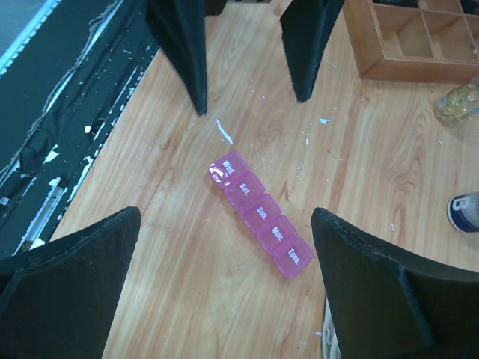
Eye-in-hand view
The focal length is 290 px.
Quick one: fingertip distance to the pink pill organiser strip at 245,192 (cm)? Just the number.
15.4
